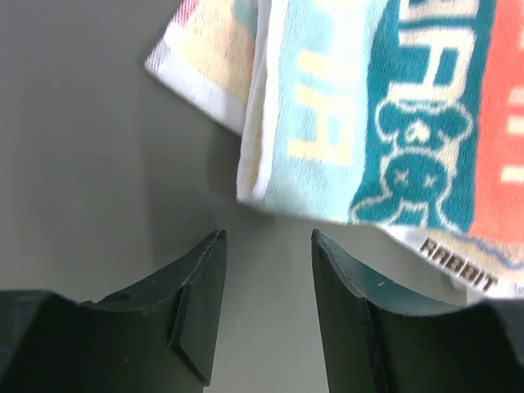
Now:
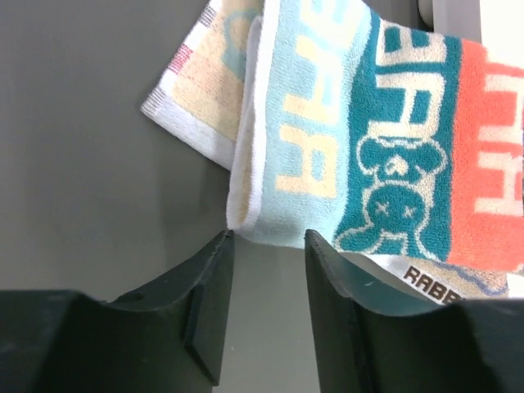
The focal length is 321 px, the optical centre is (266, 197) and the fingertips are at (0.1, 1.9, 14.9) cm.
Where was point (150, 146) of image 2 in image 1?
[152, 109]
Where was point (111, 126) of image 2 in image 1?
[111, 84]
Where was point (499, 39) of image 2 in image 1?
out of view
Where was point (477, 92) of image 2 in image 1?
[511, 49]
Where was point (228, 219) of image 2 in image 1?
[238, 188]
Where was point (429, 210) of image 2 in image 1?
[452, 179]
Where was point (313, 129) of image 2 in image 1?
[329, 91]
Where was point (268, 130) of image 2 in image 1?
[281, 90]
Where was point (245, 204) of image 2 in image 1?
[255, 171]
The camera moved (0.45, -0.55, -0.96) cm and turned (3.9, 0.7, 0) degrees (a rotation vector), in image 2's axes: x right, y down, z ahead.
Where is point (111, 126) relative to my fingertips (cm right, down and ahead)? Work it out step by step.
In image 1: (111, 84)
Lens distortion: small
Corrected for the turn = (111, 84) rotated by (-3.9, -0.7, 0) degrees = (109, 107)
Shift in y = 107 - 126 = -19 px
Pixels from centre = 107 - 197 = -90 px
Depth = (focal length * move down - pixels from centre * move ahead) / shift = (321 * (-0.55) - (-90) * (-0.96)) / (-19) = (-176.55 - 86.4) / (-19) = -262.95 / (-19) = 13.8 cm
Right of the camera = (x - centre x) * depth / focal length = (111 - 266) * 13.8 / 321 = -6.7 cm
Down from the camera = (y - centre y) * depth / focal length = (126 - 197) * 13.8 / 321 = -3.1 cm
Offset = (right, down, depth) - fingertips = (-6.7, -3.1, 13.8) - (0.1, 1.9, 14.9) = (-6.8, -5.0, -1.1) cm
Between the fingers? no
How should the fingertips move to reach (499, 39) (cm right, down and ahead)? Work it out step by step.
In image 1: out of view, so can't triangulate
Depth by eye ~ 21.1 cm
Right of the camera ~ 15.5 cm
Down from the camera ~ -10.5 cm
Offset = (right, down, depth) - fingertips = (15.5, -10.5, 21.1) - (0.1, 1.9, 14.9) = (15.4, -12.4, 6.2) cm
Between the fingers? no
